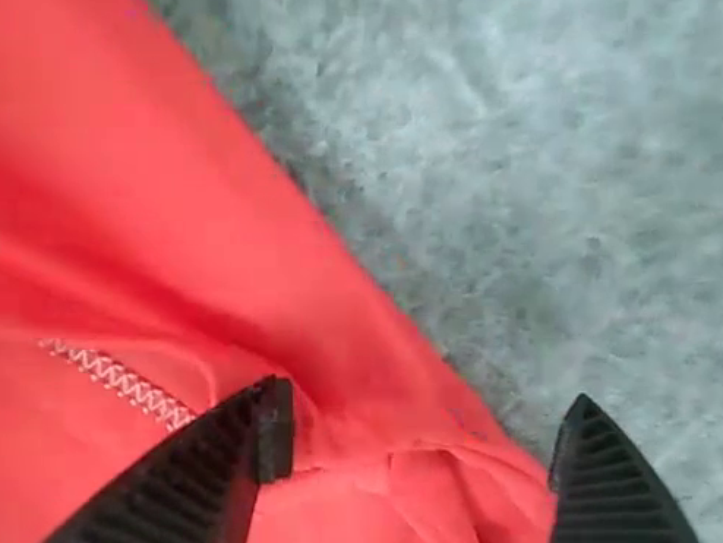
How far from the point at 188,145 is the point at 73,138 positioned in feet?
0.062

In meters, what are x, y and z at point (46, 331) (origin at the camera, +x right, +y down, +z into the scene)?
(-0.058, 0.011, 0.119)

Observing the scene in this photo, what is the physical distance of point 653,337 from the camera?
0.448ft

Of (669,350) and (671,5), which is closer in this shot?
(671,5)

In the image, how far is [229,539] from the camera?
0.313 ft

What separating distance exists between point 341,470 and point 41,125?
3.39 inches

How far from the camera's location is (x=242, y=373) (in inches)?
5.05

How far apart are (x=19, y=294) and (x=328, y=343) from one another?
0.058 meters

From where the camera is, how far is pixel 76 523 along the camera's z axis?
8.4cm

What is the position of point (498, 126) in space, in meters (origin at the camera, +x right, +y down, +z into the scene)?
(0.024, -0.025, 0.117)

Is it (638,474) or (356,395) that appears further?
(356,395)

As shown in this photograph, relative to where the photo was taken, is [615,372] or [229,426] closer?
[229,426]

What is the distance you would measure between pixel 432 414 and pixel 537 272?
0.116 ft

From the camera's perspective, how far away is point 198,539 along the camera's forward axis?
0.088 meters

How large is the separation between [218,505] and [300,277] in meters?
0.046

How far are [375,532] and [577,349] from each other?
6.1cm

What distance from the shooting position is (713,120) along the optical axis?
4.59 inches

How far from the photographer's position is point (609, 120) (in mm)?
116

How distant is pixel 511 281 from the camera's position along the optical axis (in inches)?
5.15

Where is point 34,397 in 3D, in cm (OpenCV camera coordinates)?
(-7.0, 2.7, 13.8)

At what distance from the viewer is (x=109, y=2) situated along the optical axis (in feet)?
0.334
